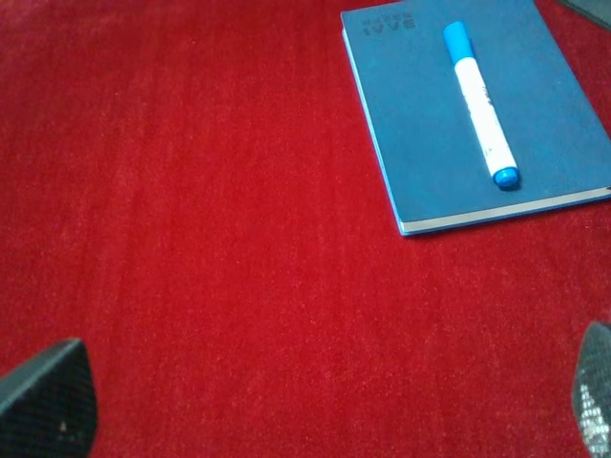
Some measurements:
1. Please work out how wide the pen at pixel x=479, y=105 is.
1.5 cm
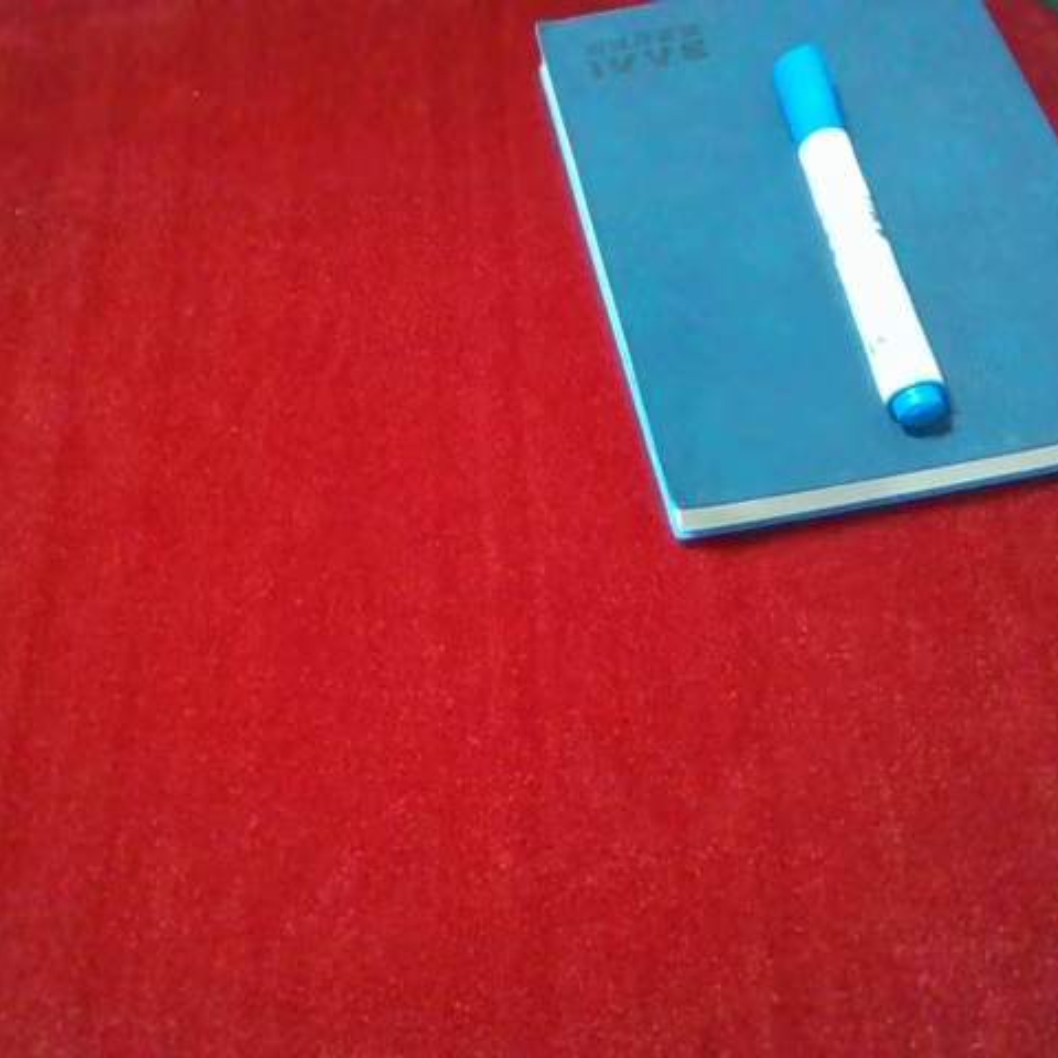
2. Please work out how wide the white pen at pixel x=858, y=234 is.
1.5 cm
